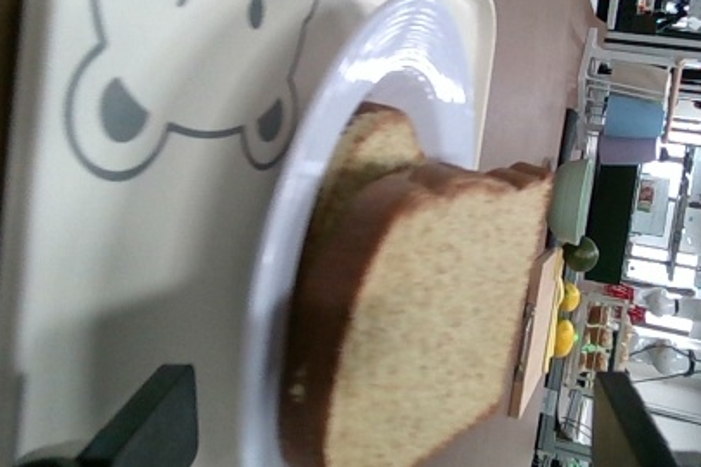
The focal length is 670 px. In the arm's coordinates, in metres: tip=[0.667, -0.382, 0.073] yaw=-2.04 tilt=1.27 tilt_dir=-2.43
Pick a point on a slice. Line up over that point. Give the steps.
Slice: pixel (397, 362)
Going straight down, the gripper lands at: (242, 367)
Error right in the image ≈ 0.040 m
Error up in the image ≈ -0.028 m
Image right, in the arm's axes = (cos(yaw), sin(yaw)) = (cos(-2.04), sin(-2.04)) = (-0.452, -0.892)
Image up, in the arm's axes = (-sin(yaw), cos(yaw)) = (0.892, -0.452)
Move = error right × image right + error up × image up = 0.040 × (-0.452, -0.892) + (-0.028) × (0.892, -0.452) = (-0.043, -0.023) m
Target = tip + move = (0.667, -0.382) + (-0.043, -0.023) = (0.624, -0.405) m
Length of the move = √((-0.043)² + (-0.023)²) = 0.049 m
Lined up already (within 0.02 m)? 0.049 ≥ 0.02, so no
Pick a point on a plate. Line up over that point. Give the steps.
Plate: pixel (405, 59)
Going straight down, the gripper lands at: (242, 367)
Error right in the image ≈ 0.130 m
Error up in the image ≈ 0.042 m
Image right, in the arm's axes = (cos(yaw), sin(yaw)) = (cos(-2.04), sin(-2.04)) = (-0.452, -0.892)
Image up, in the arm's axes = (-sin(yaw), cos(yaw)) = (0.892, -0.452)
Move = error right × image right + error up × image up = 0.130 × (-0.452, -0.892) + 0.042 × (0.892, -0.452) = (-0.021, -0.135) m
Target = tip + move = (0.667, -0.382) + (-0.021, -0.135) = (0.646, -0.517) m
Length of the move = √((-0.021)² + (-0.135)²) = 0.137 m
Lined up already (within 0.02 m)? 0.137 ≥ 0.02, so no
